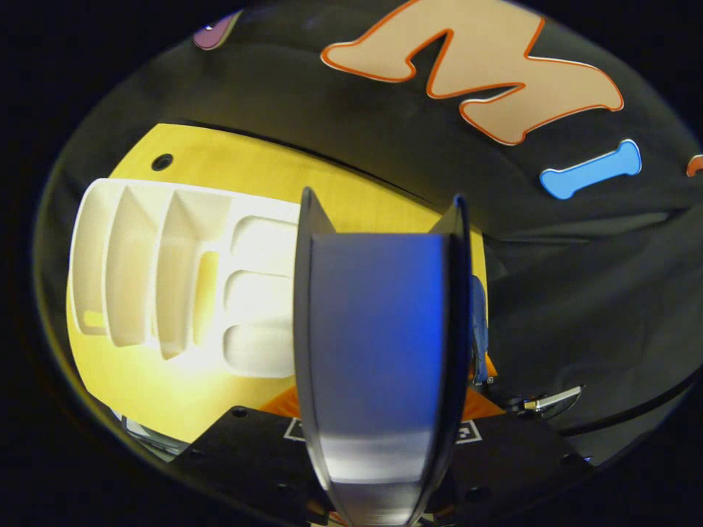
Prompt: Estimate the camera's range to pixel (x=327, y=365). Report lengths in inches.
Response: Its depth is about 2.8 inches.

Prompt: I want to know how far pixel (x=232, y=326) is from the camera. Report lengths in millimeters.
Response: Maybe 232 millimeters.

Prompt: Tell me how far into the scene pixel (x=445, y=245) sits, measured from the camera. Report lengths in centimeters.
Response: 7.4 centimeters from the camera.

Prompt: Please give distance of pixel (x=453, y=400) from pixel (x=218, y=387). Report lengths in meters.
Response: Approximately 0.439 meters.

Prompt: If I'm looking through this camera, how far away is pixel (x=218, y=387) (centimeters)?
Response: Close to 32.3 centimeters.

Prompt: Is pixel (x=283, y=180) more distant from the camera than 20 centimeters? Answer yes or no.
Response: yes

